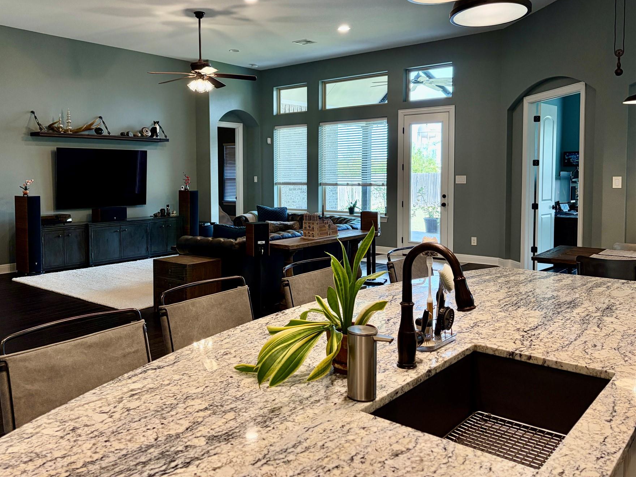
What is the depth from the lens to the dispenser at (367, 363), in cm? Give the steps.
Edges: (368, 324), (369, 401)
Real span parallel to the image plane ≈ 19.7 cm
Apparent span = √((369 - 368)² + (401 - 324)²) = 77 px
Focal length ≈ 560 px
Distance from the camera = focal length · real span / apparent span = 560 · 19.7 / 77 = 143.3 cm
